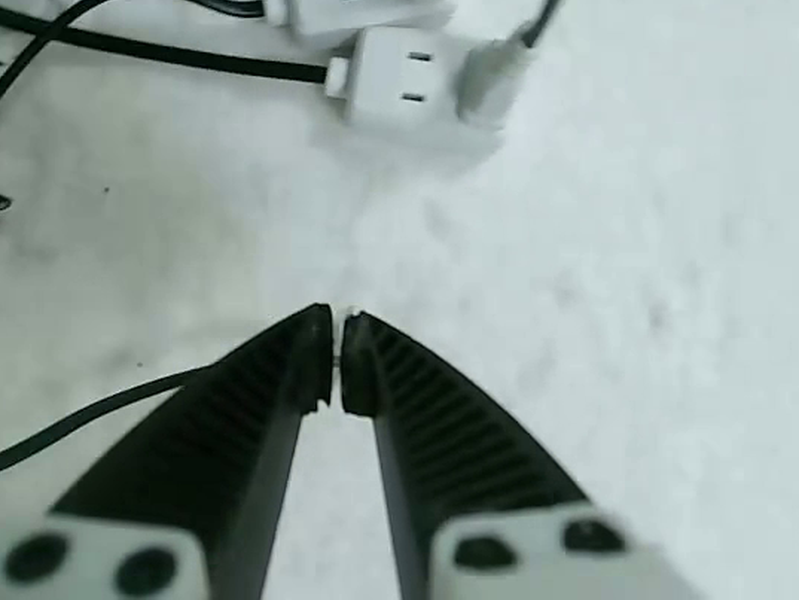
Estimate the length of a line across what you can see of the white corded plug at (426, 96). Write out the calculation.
Actual size ≈ 3.2 cm
Endpoints: (423, 145), (431, 32)
Apparent size = √((431 − 423)² + (145 − 32)²) = 113 px
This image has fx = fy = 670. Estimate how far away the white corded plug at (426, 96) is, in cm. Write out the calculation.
Depth = focal length × actual size / apparent size = 670 × 3.2 / 113 = 19.0 cm
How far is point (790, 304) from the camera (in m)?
0.203
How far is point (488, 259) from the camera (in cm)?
20.6
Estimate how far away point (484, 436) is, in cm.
9.7
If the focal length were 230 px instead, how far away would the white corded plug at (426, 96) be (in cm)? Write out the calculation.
Depth = focal length × actual size / apparent size = 230 × 3.2 / 113 = 6.5 cm
